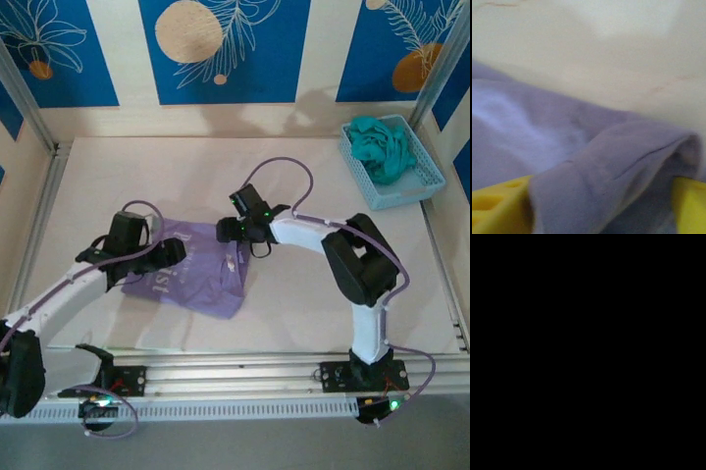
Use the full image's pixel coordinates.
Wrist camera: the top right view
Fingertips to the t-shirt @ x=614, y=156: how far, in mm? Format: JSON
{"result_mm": 24}

